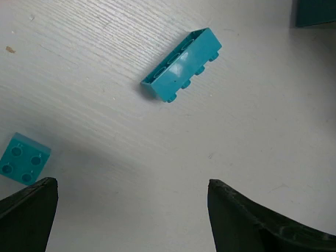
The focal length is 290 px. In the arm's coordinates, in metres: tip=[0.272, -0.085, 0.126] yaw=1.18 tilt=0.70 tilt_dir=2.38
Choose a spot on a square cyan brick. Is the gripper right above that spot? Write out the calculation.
Square cyan brick: at (23, 157)
Where the gripper would land: (98, 141)
Gap right in the picture ≈ -0.062 m
Gap up in the picture ≈ -0.005 m
Picture right, in the arm's axes = (cos(yaw), sin(yaw)) = (cos(1.18), sin(1.18)) = (0.381, 0.925)
Picture up, in the arm's axes = (-sin(yaw), cos(yaw)) = (-0.925, 0.381)
Move = gap right × picture right + gap up × picture up = -0.062 × (0.381, 0.925) + (-0.005) × (-0.925, 0.381) = (-0.019, -0.059) m
New position = tip + move = (0.272, -0.085) + (-0.019, -0.059) = (0.253, -0.144) m
Length of the move = √((-0.019)² + (-0.059)²) = 0.062 m
Lined up (within 0.02 m)? 0.062 ≥ 0.02, so no
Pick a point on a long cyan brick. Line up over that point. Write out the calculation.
Long cyan brick: at (182, 65)
Where the gripper would land: (98, 141)
Gap right in the picture ≈ 0.062 m
Gap up in the picture ≈ 0.065 m
Picture right, in the arm's axes = (cos(yaw), sin(yaw)) = (cos(1.18), sin(1.18)) = (0.381, 0.925)
Picture up, in the arm's axes = (-sin(yaw), cos(yaw)) = (-0.925, 0.381)
Move = gap right × picture right + gap up × picture up = 0.062 × (0.381, 0.925) + 0.065 × (-0.925, 0.381) = (-0.037, 0.082) m
New position = tip + move = (0.272, -0.085) + (-0.037, 0.082) = (0.235, -0.003) m
Length of the move = √((-0.037)² + 0.082²) = 0.090 m
Lined up before moving (within 0.02 m)? 0.090 ≥ 0.02, so no
